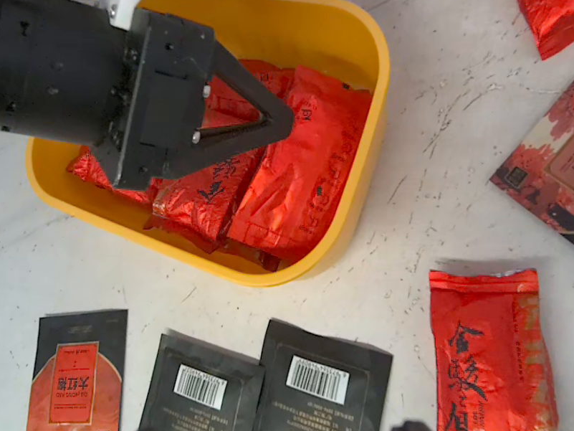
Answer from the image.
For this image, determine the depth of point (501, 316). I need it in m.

0.26m

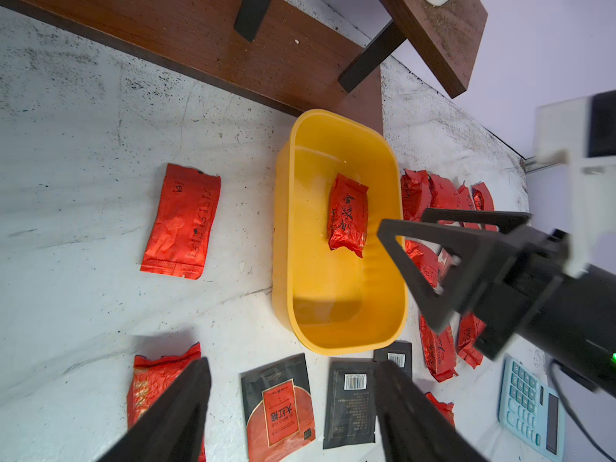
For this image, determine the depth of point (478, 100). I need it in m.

0.58m

